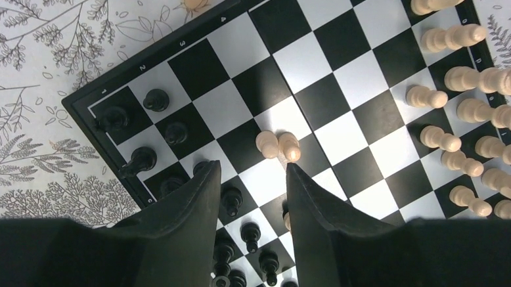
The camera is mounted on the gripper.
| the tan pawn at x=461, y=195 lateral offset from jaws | 0.16 m to the right |
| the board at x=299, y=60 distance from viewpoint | 0.20 m |
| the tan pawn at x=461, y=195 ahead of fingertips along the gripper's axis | 0.02 m |
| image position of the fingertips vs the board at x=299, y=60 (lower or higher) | lower |
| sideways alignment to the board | 0.03 m to the right |
